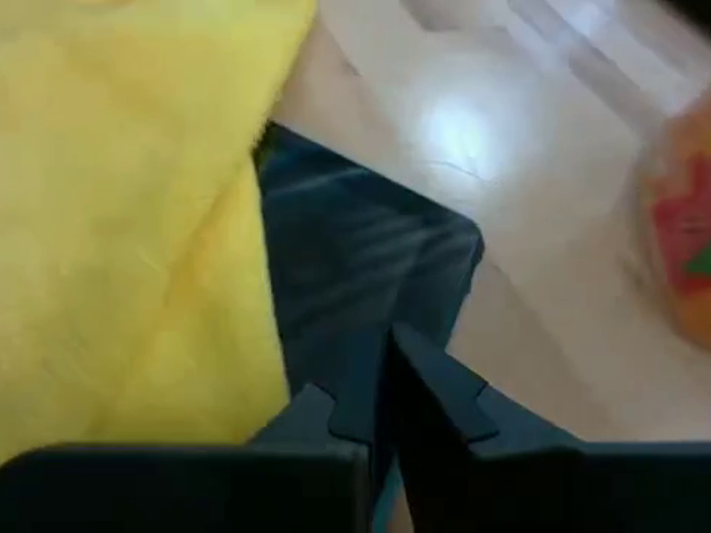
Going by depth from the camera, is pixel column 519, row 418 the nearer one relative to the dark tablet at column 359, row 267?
yes
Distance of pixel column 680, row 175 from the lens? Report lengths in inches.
6.0 inches, roughly.
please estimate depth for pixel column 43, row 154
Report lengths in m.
Roughly 0.101 meters.
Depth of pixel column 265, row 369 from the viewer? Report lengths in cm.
Somewhere near 10.1 centimeters.
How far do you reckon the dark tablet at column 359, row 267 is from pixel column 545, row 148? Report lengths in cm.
approx 9.8 centimeters
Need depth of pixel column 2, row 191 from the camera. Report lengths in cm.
9.4 centimeters from the camera.
